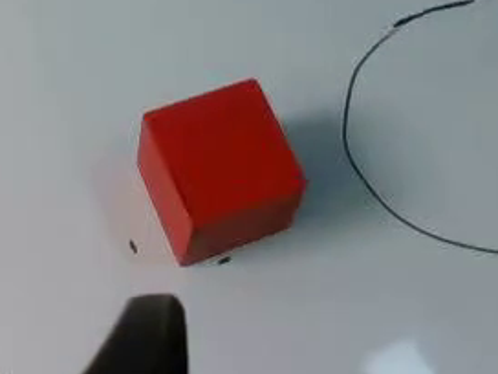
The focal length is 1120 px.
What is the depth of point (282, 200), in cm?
42.7
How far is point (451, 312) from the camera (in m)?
0.462
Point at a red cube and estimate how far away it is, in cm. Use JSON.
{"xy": [220, 169], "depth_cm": 42.2}
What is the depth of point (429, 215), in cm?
48.2
